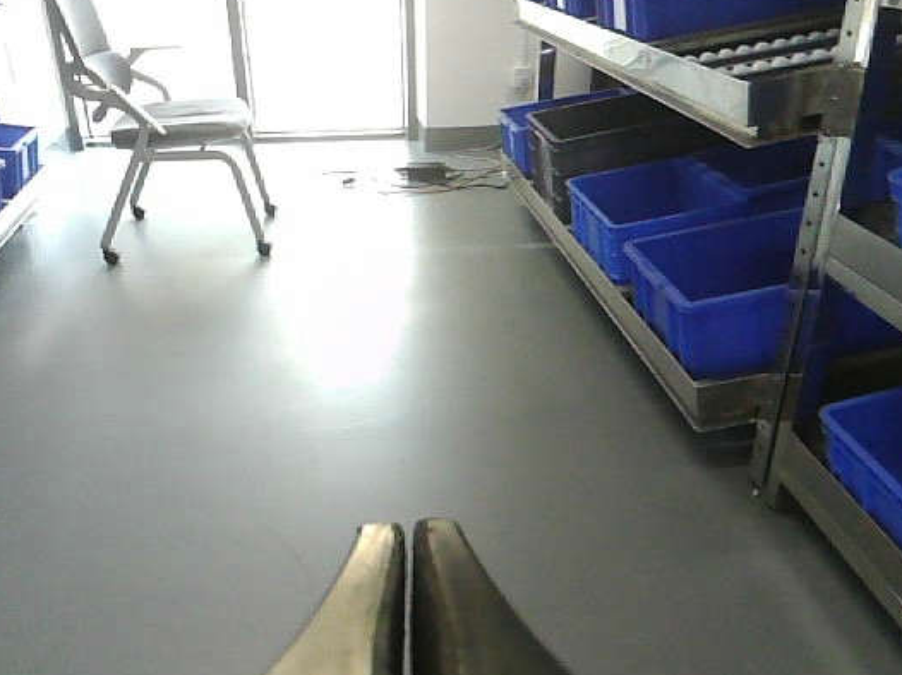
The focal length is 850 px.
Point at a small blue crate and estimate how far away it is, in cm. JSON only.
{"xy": [657, 197], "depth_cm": 230.9}
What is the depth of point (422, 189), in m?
3.56
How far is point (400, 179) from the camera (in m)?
3.74
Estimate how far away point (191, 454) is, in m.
1.84
